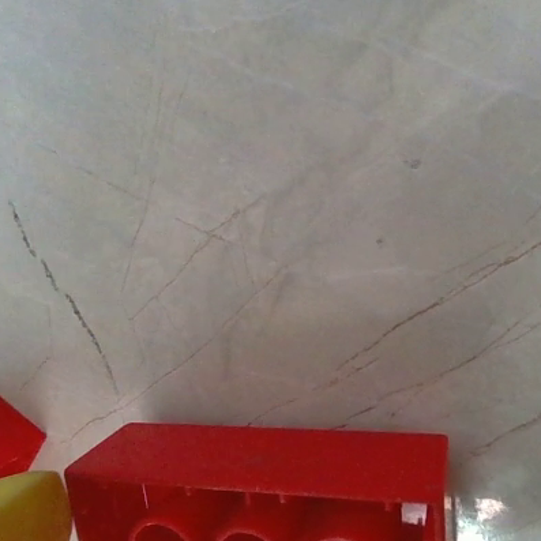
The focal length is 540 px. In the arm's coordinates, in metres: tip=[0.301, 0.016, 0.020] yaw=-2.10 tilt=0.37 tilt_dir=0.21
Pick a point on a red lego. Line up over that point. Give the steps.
Red lego: at (207, 522)
Spot straight below the gripper: (331, 498)
Error right in the picture ≈ -0.021 m
Error up in the picture ≈ -0.005 m
Picture right, in the arm's axes = (cos(yaw), sin(yaw)) = (cos(-2.10), sin(-2.10)) = (-0.505, -0.863)
Picture up, in the arm's axes = (-sin(yaw), cos(yaw)) = (0.863, -0.505)
Move = error right × picture right + error up × picture up = -0.021 × (-0.505, -0.863) + (-0.005) × (0.863, -0.505) = (0.006, 0.021) m
Goal = tip + move = (0.301, 0.016) + (0.006, 0.021) = (0.307, 0.037) m
Length of the move = √(0.006² + 0.021²) = 0.022 m
Lined up already (within 0.02 m)? 0.022 ≥ 0.02, so no
